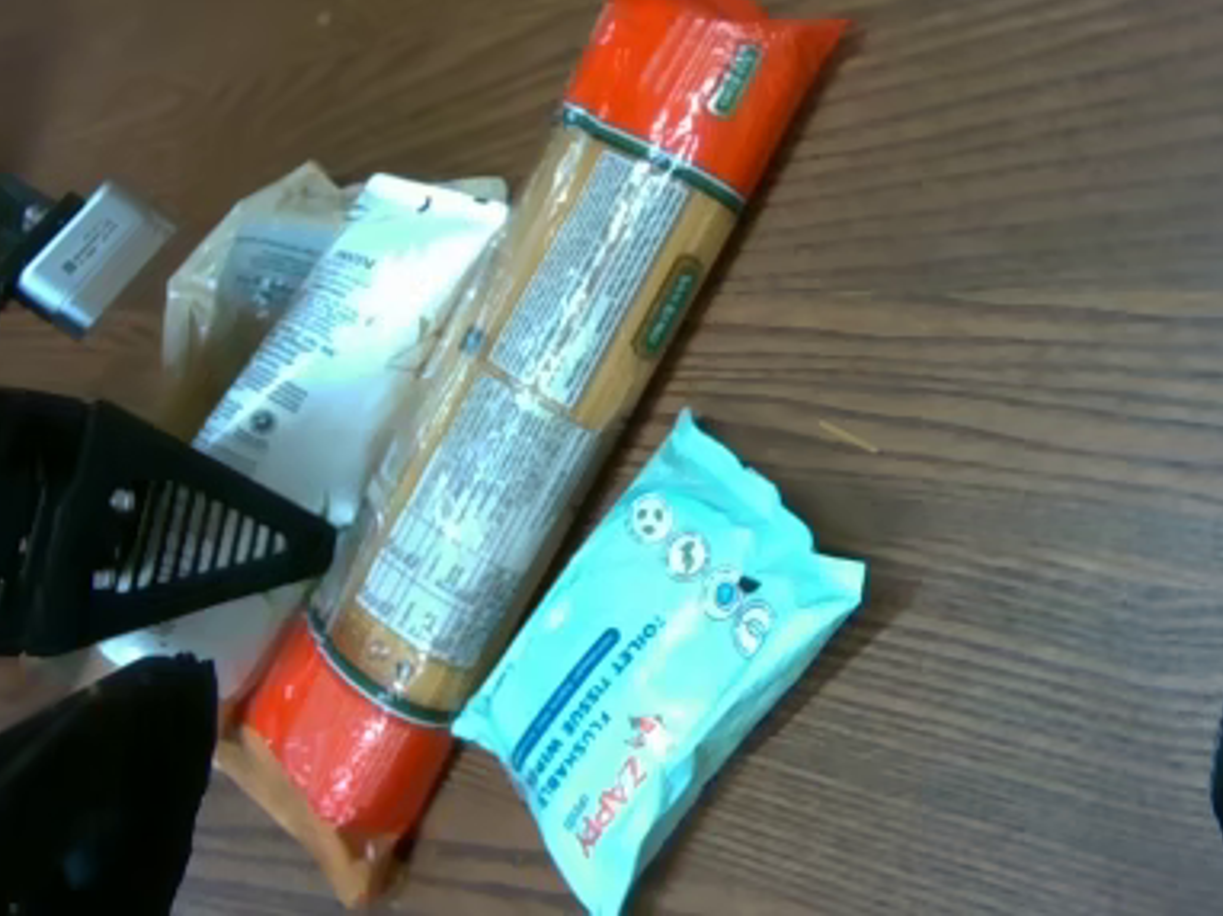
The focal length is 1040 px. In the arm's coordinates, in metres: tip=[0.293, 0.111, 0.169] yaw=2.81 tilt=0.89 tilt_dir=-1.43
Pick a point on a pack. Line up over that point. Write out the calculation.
Pack: at (545, 456)
Spot straight below the gripper: (1083, 705)
Gap right in the picture ≈ -0.144 m
Gap up in the picture ≈ 0.070 m
Picture right, in the arm's axes = (cos(yaw), sin(yaw)) = (cos(2.81), sin(2.81)) = (-0.946, 0.326)
Picture up, in the arm's axes = (-sin(yaw), cos(yaw)) = (-0.326, -0.946)
Move = gap right × picture right + gap up × picture up = -0.144 × (-0.946, 0.326) + 0.070 × (-0.326, -0.946) = (0.113, -0.113) m
Goal = tip + move = (0.293, 0.111) + (0.113, -0.113) = (0.406, -0.002) m
Length of the move = √(0.113² + (-0.113)²) = 0.160 m
Already lined up (within 0.02 m)? 0.160 ≥ 0.02, so no
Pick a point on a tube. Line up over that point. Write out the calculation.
Tube: at (379, 245)
Spot straight below the gripper: (1083, 705)
Gap right in the picture ≈ -0.225 m
Gap up in the picture ≈ 0.157 m
Picture right, in the arm's axes = (cos(yaw), sin(yaw)) = (cos(2.81), sin(2.81)) = (-0.946, 0.326)
Picture up, in the arm's axes = (-sin(yaw), cos(yaw)) = (-0.326, -0.946)
Move = gap right × picture right + gap up × picture up = -0.225 × (-0.946, 0.326) + 0.157 × (-0.326, -0.946) = (0.162, -0.222) m
Goal = tip + move = (0.293, 0.111) + (0.162, -0.222) = (0.455, -0.111) m
Length of the move = √(0.162² + (-0.222)²) = 0.275 m
Already lined up (within 0.02 m)? 0.275 ≥ 0.02, so no
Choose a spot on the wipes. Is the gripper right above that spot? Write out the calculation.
Wipes: at (651, 661)
Spot straight below the gripper: (1083, 705)
Gap right in the picture ≈ -0.103 m
Gap up in the picture ≈ 0.010 m
Picture right, in the arm's axes = (cos(yaw), sin(yaw)) = (cos(2.81), sin(2.81)) = (-0.946, 0.326)
Picture up, in the arm's axes = (-sin(yaw), cos(yaw)) = (-0.326, -0.946)
Move = gap right × picture right + gap up × picture up = -0.103 × (-0.946, 0.326) + 0.010 × (-0.326, -0.946) = (0.094, -0.043) m
Goal = tip + move = (0.293, 0.111) + (0.094, -0.043) = (0.387, 0.068) m
Length of the move = √(0.094² + (-0.043)²) = 0.103 m
Lined up (within 0.02 m)? 0.103 ≥ 0.02, so no
